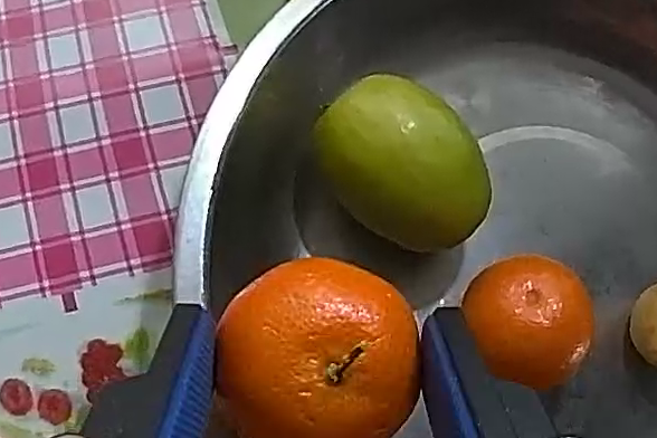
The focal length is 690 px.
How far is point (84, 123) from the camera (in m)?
0.20
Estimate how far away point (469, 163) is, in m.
0.17
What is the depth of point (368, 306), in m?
0.11
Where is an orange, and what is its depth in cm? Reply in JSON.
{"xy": [320, 367], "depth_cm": 10.3}
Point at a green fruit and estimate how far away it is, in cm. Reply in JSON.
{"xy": [400, 159], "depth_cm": 17.1}
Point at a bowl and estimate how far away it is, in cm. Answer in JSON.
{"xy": [592, 74], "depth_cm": 23.5}
